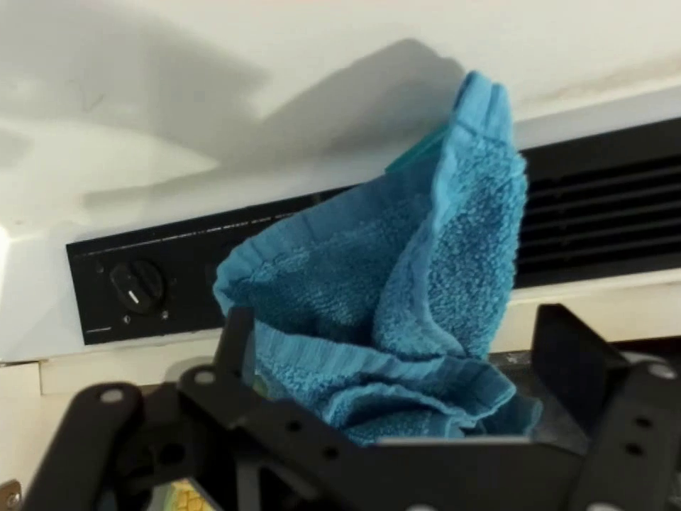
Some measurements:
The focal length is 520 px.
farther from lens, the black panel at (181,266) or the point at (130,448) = black panel at (181,266)
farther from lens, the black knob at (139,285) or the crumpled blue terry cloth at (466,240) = black knob
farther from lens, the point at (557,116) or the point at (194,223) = point at (194,223)
